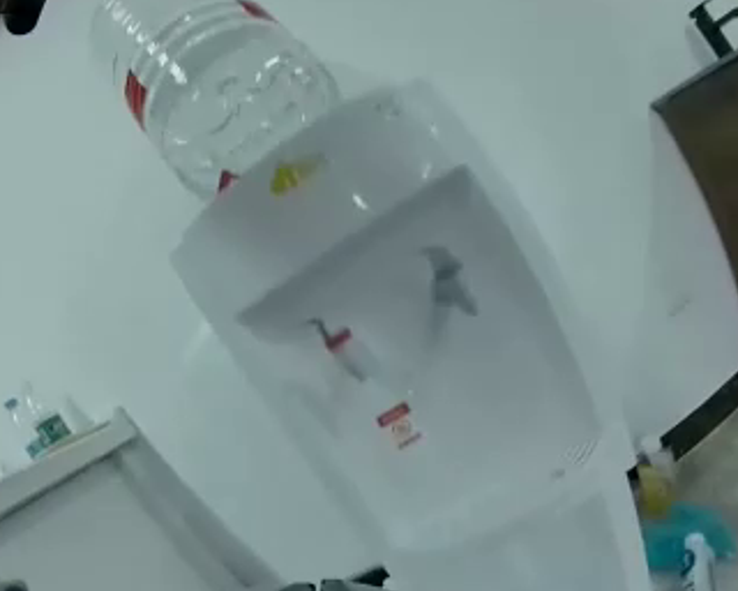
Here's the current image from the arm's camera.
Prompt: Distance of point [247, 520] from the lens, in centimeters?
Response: 59.8 cm.

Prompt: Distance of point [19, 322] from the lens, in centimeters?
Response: 62.5 cm.

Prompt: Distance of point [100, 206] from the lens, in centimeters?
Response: 65.0 cm.

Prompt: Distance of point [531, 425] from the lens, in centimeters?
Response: 32.9 cm.

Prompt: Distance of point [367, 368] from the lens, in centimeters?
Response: 29.3 cm.

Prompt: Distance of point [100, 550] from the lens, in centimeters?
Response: 39.3 cm.

